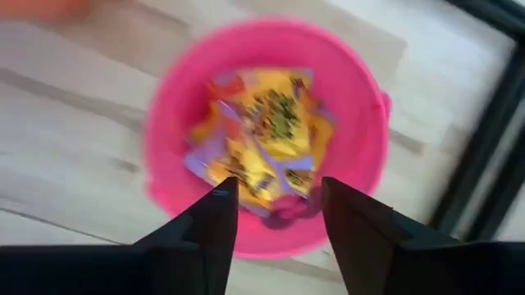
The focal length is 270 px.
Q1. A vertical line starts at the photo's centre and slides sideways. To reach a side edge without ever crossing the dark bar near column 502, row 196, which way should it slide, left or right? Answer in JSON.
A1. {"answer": "left"}

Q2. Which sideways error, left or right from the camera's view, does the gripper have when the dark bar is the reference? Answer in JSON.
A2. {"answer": "left"}

